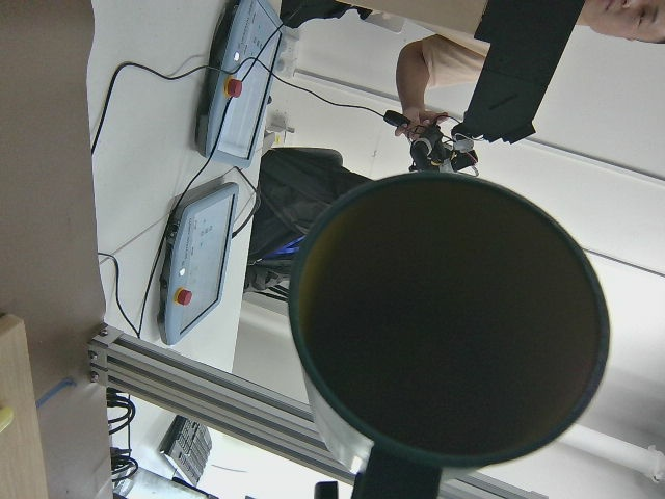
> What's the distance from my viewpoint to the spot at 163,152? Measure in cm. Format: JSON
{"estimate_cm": 75.8}
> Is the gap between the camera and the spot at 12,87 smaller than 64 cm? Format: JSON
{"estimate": true}
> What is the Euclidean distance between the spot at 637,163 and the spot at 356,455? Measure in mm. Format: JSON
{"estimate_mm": 2346}
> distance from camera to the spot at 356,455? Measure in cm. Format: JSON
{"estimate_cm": 11.8}
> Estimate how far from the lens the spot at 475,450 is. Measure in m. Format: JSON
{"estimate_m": 0.151}
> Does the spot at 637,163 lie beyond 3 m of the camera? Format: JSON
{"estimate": false}
